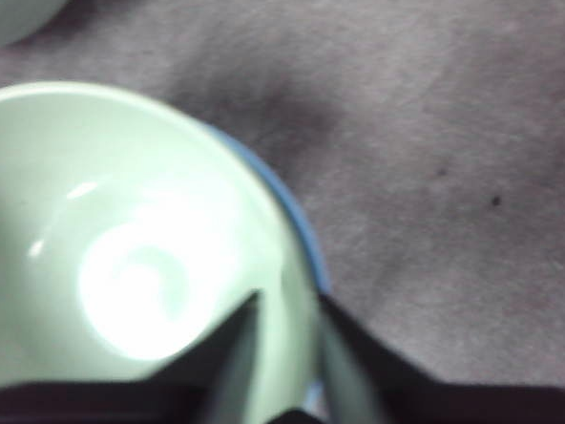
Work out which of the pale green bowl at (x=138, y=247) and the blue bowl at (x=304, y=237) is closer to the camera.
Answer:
the blue bowl
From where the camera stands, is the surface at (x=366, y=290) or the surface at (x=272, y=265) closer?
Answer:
the surface at (x=272, y=265)
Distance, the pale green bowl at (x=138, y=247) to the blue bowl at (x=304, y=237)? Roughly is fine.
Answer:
83 mm
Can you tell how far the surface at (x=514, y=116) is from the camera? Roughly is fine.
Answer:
173 mm
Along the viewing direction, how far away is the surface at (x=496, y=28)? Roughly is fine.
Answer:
174 mm
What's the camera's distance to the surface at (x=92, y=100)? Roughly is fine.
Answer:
136 mm
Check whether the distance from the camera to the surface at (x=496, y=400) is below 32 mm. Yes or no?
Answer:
no
